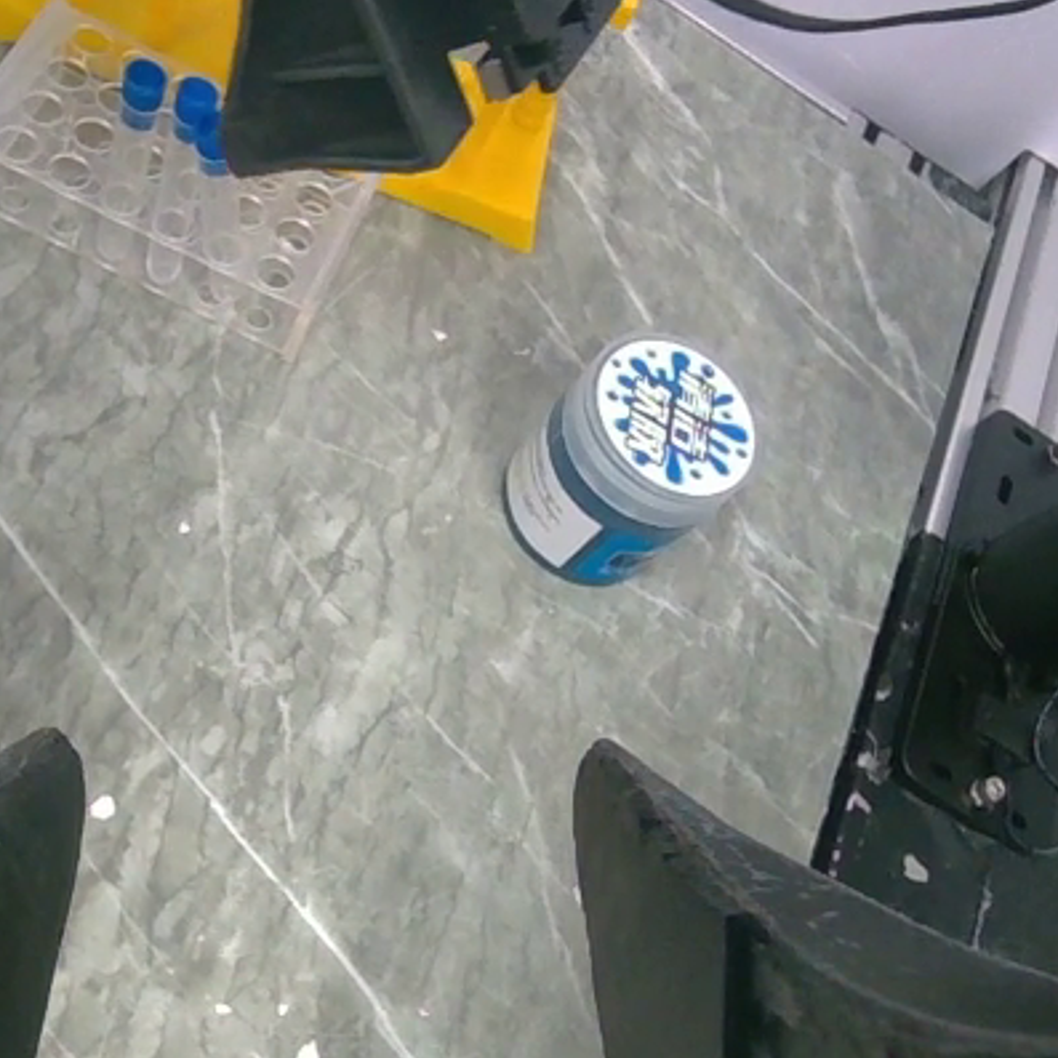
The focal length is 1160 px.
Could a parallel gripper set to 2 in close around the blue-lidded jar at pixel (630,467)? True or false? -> false
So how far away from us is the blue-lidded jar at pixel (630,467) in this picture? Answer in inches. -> ~14.3 in
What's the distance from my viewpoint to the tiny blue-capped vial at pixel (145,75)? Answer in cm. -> ~34.0 cm
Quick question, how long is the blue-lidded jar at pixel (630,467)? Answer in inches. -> ~3.5 in
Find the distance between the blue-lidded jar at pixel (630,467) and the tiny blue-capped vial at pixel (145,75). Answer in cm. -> ~18.9 cm
